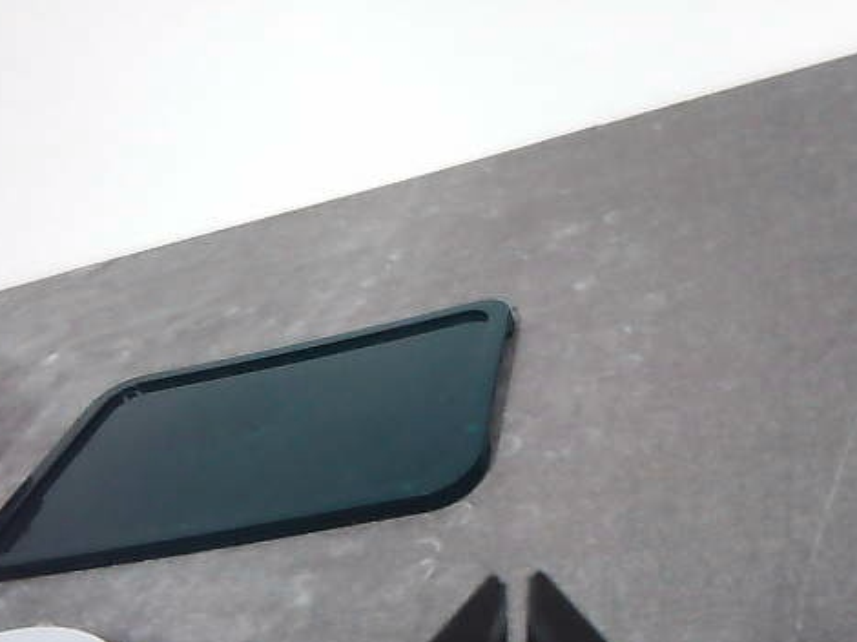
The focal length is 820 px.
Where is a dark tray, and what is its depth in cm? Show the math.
Pixel: (261, 440)
Edges: (2, 507), (504, 395)
Size in pixels = sqrt((504 - 2)^2 + (507 - 395)^2) = 514 px
True size: about 27.0 cm
Distance from the camera = focal length * true size / size in pixels = 820 * 27.0 / 514 = 43.1 cm
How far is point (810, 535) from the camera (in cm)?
26.4
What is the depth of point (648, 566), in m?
0.274
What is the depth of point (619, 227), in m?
0.500
